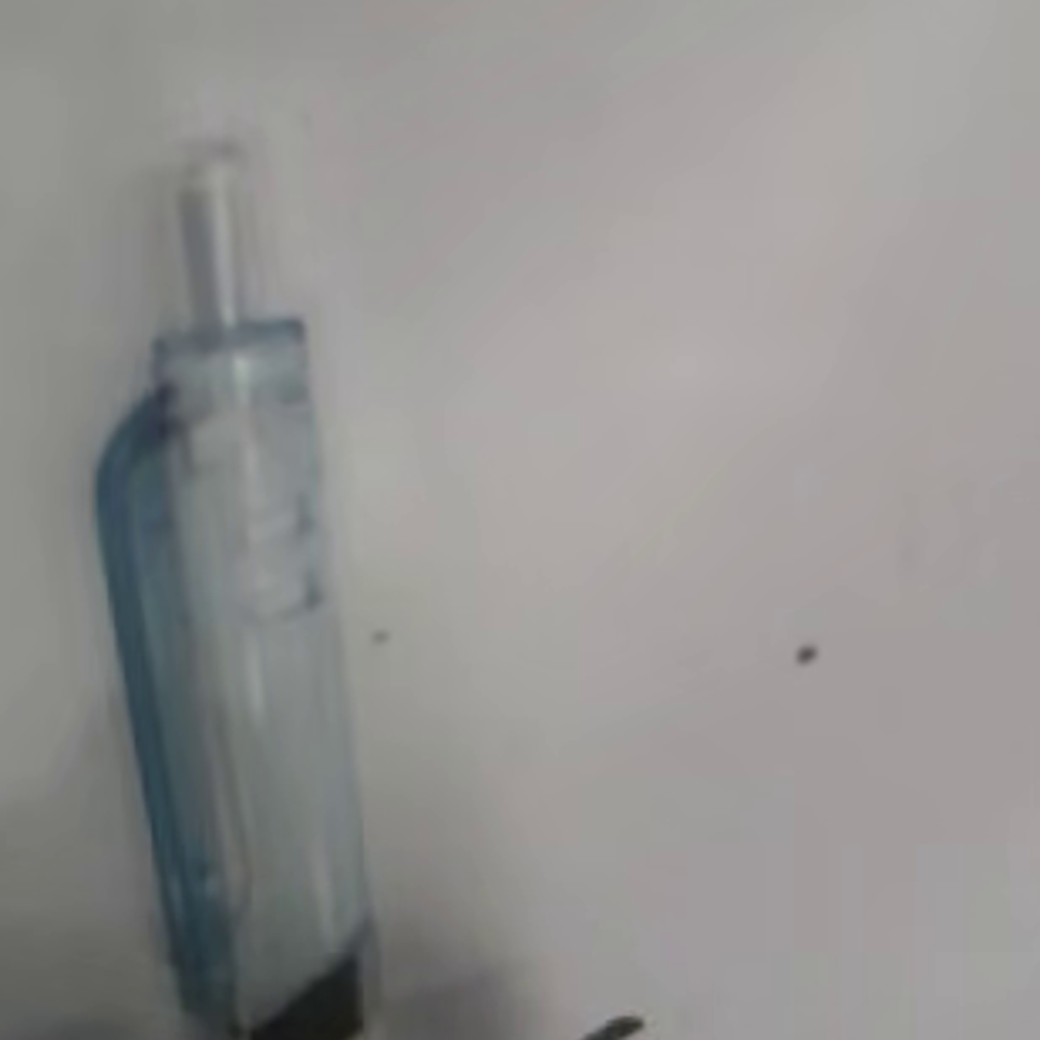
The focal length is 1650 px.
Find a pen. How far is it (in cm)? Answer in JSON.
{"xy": [210, 469], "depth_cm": 10.9}
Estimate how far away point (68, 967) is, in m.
0.12
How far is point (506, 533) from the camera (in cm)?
12.0
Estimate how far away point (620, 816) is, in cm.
12.6
